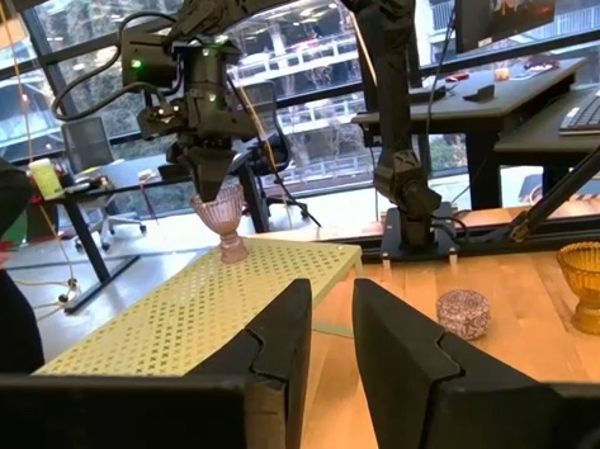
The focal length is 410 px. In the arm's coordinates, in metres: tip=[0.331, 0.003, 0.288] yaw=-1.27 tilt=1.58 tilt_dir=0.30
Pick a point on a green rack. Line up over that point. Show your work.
Green rack: pixel (199, 303)
Going straight down, the gripper lands: below the image
Offset right in the image ≈ -0.150 m
Offset up in the image ≈ 0.309 m
Image right, in the arm's axes = (cos(yaw), sin(yaw)) = (cos(-1.27), sin(-1.27)) = (0.296, -0.955)
Image up, in the arm's axes = (-sin(yaw), cos(yaw)) = (0.955, 0.296)
Move = offset right * image right + offset up * image up = -0.150 * (0.296, -0.955) + 0.309 * (0.955, 0.296) = (0.251, 0.235) m
Goal = tip + move = (0.331, 0.003) + (0.251, 0.235) = (0.582, 0.238) m
Length of the move = sqrt(0.251^2 + 0.235^2) = 0.344 m
Lined up before moving (within 0.02 m)? 0.344 >= 0.02, so no
